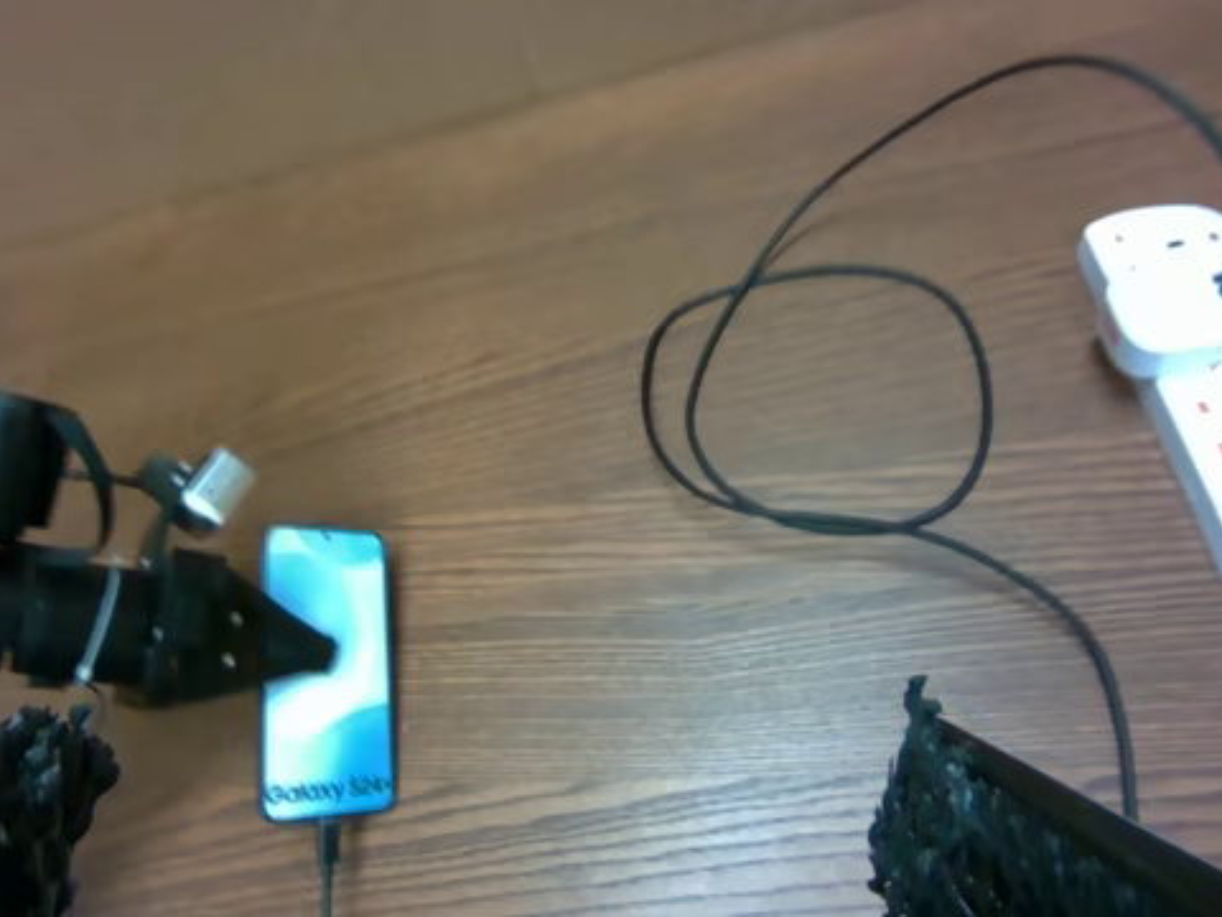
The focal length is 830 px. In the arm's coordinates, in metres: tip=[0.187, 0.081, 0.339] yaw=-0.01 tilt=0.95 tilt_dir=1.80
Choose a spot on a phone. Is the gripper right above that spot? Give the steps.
Phone: at (327, 564)
Where the gripper would land: (730, 854)
Gap right in the image ~ -0.215 m
Gap up in the image ~ 0.158 m
Image right, in the arm's axes = (cos(yaw), sin(yaw)) = (cos(-0.01), sin(-0.01)) = (1.000, -0.010)
Image up, in the arm's axes = (-sin(yaw), cos(yaw)) = (0.010, 1.000)
Move = gap right * image right + gap up * image up = -0.215 * (1.000, -0.010) + 0.158 * (0.010, 1.000) = (-0.213, 0.160) m
New position = tip + move = (0.187, 0.081) + (-0.213, 0.160) = (-0.026, 0.241) m
Length of the move = sqrt((-0.213)**2 + 0.160**2) = 0.266 m
Lined up (within 0.02 m)? 0.266 >= 0.02, so no
